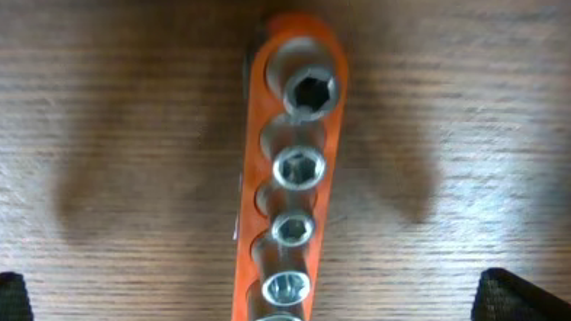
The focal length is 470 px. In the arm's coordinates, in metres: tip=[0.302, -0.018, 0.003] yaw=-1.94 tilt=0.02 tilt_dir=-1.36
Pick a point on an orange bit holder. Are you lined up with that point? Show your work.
Orange bit holder: pixel (291, 26)
Spot straight below the gripper: (251, 295)
Gap right in the picture: about 0.006 m
Gap up in the picture: about 0.053 m
Picture right, in the arm's axes = (cos(yaw), sin(yaw)) = (cos(-1.94), sin(-1.94)) = (-0.361, -0.933)
Picture up, in the arm's axes = (-sin(yaw), cos(yaw)) = (0.933, -0.361)
Move = gap right * picture right + gap up * picture up = 0.006 * (-0.361, -0.933) + 0.053 * (0.933, -0.361) = (0.047, -0.025) m
Goal = tip + move = (0.302, -0.018) + (0.047, -0.025) = (0.349, -0.043) m
Distance to move = sqrt(0.047^2 + (-0.025)^2) = 0.053 m
Lined up (within 0.02 m)? 0.053 >= 0.02, so no
